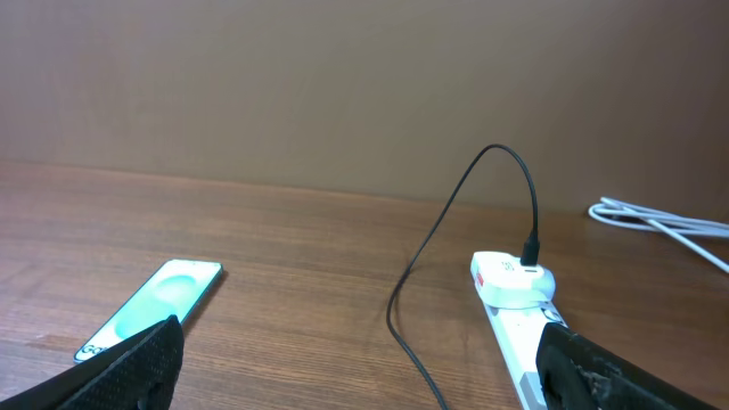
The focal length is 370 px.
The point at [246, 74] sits 584 mm from the camera.
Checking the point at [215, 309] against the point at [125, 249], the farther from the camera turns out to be the point at [125, 249].
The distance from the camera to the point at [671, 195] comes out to 589 mm.
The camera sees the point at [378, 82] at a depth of 566 mm.
